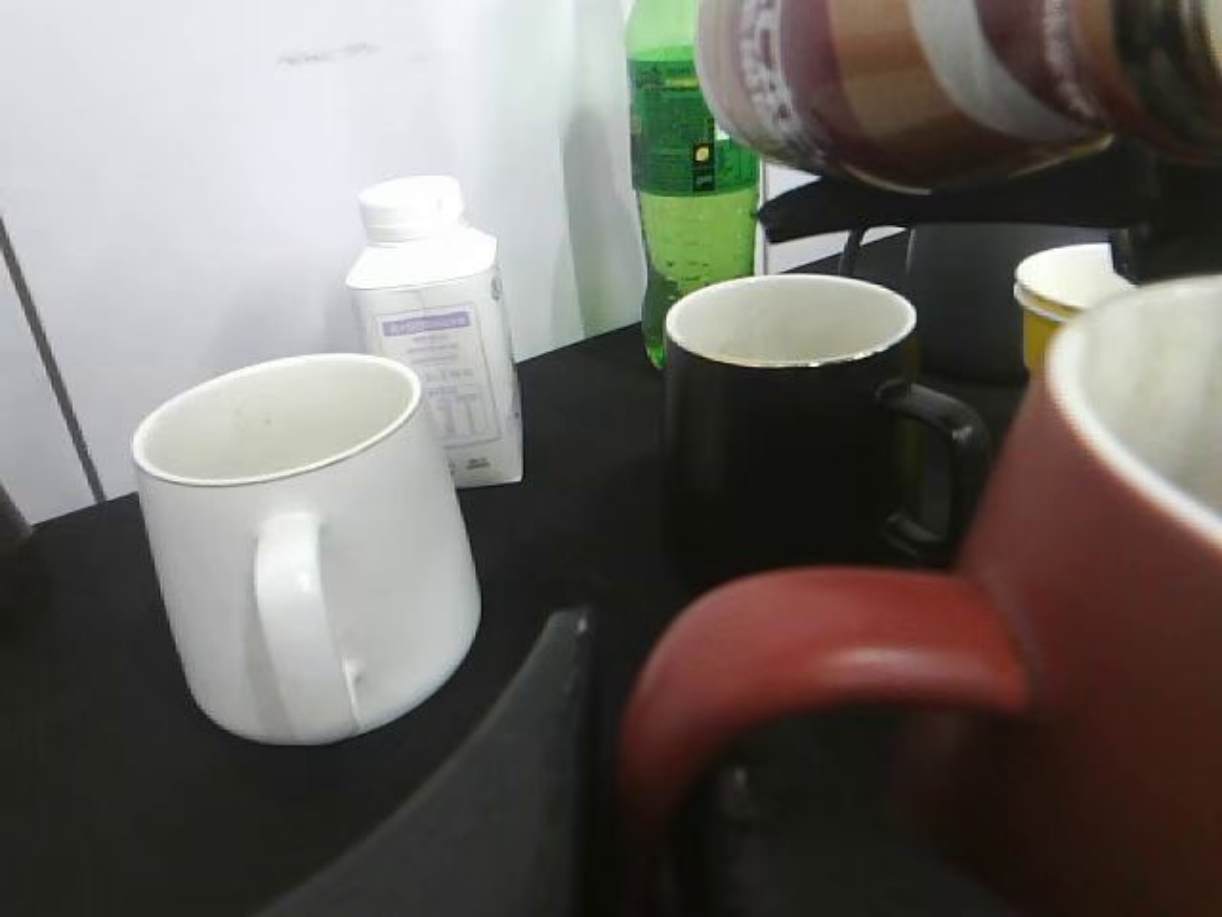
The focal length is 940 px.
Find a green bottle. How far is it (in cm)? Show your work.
Pixel: (694, 172)
Edge pixels: (632, 185), (758, 178)
Size in the image = sqrt((758 - 632)**2 + (185 - 178)**2) = 126 px
True size ~ 5.9 cm
Distance from the camera = focal length * true size / size in the image = 940 * 5.9 / 126 = 44.0 cm
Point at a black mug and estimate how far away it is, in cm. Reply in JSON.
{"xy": [802, 442], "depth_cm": 28.0}
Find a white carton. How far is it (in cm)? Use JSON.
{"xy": [436, 323], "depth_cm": 35.4}
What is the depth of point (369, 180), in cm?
43.3
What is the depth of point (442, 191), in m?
0.358
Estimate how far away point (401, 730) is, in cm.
26.5
